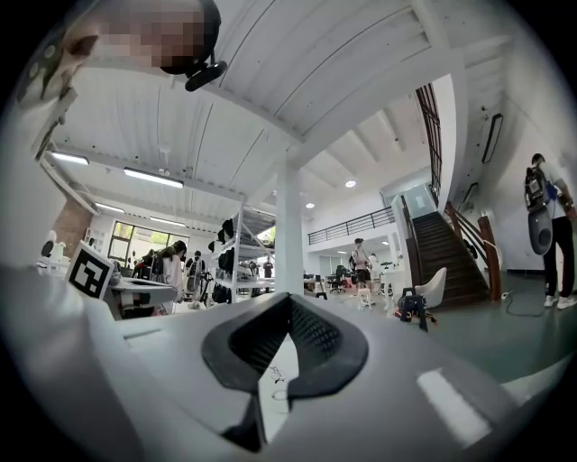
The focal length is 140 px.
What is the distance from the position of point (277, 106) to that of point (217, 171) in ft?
5.252

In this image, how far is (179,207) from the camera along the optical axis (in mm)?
3403

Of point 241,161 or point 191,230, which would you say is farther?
point 191,230

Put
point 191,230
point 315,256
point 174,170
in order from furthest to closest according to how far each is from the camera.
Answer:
point 315,256 > point 191,230 > point 174,170

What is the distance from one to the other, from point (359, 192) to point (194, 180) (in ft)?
23.148

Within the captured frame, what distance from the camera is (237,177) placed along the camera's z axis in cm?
241.0

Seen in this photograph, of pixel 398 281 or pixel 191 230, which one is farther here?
pixel 191 230

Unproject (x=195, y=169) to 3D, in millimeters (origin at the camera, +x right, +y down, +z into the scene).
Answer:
(-1794, -1062, 2085)

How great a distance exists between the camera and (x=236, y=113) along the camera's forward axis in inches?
45.07

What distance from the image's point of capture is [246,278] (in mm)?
1786

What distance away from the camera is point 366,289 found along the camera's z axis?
2.716 meters

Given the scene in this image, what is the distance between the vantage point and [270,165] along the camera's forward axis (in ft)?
7.166

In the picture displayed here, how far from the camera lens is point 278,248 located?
1.505 meters

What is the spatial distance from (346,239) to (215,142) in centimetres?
667.1

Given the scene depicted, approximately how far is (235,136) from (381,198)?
6.609 metres

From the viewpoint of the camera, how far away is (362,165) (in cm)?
615.7

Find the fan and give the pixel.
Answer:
[279,394]

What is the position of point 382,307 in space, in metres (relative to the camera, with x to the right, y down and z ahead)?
(1.976, 1.764, 2.389)
